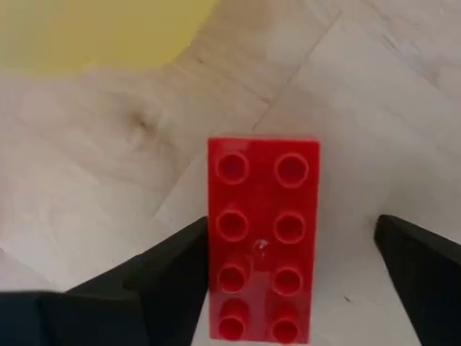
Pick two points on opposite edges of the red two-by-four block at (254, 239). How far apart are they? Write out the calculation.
Real size ≈ 3.0 cm
Endpoints: (208, 238), (314, 242)
Apparent size = √((314 - 208)² + (242 - 238)²) = 106 px
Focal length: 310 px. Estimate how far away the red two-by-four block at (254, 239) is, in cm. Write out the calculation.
Distance = focal length × real size / apparent size = 310 × 3.0 / 106 = 8.8 cm
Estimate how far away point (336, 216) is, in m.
0.10
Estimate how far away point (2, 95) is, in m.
0.09
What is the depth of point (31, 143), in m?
0.10
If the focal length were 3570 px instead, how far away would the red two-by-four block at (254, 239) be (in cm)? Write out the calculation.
Distance = focal length × real size / apparent size = 3570 × 3.0 / 106 = 101.0 cm
